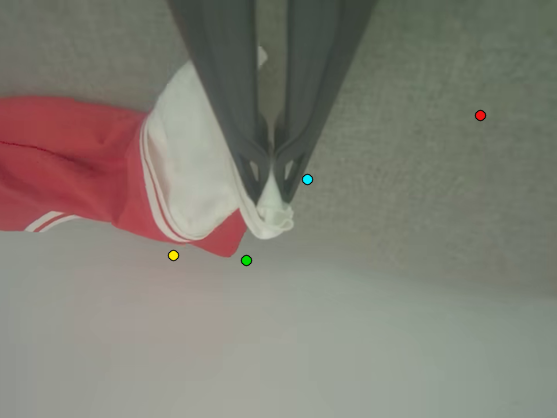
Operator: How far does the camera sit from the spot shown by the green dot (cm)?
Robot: 37.8
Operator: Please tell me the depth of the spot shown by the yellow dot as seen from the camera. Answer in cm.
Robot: 37.1
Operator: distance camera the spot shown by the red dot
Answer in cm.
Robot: 14.3
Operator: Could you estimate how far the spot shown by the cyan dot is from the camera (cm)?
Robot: 20.0
